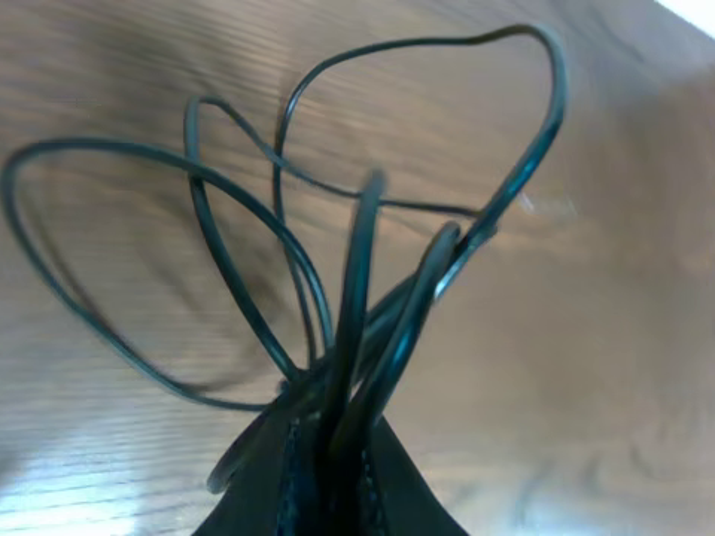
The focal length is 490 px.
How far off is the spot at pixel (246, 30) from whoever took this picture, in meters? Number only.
0.302
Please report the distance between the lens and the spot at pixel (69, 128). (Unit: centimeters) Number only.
23.7
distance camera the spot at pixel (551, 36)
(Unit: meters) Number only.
0.486
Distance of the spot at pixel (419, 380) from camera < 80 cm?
yes
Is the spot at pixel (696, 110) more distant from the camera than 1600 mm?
no
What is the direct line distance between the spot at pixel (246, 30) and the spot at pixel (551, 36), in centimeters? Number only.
32.9
